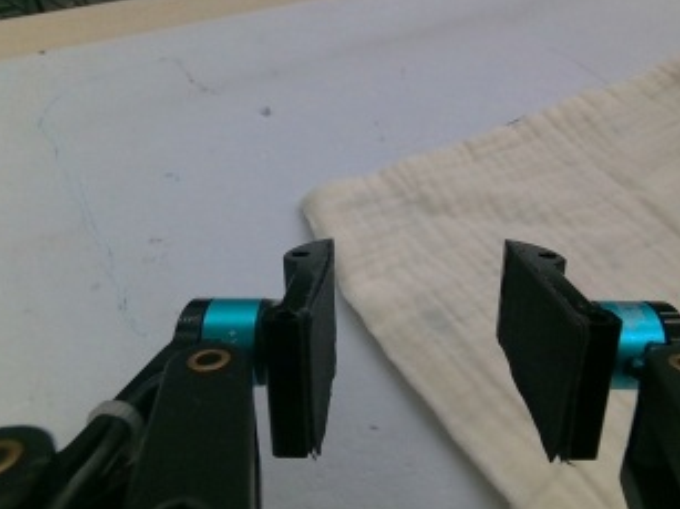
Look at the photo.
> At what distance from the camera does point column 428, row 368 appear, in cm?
16.0 cm
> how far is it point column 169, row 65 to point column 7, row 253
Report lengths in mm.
133 mm
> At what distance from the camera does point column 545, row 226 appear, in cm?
20.5 cm
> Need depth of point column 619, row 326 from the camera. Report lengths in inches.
2.7 in
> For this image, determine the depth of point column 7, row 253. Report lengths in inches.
7.0 in
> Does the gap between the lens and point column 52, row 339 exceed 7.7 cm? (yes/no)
yes
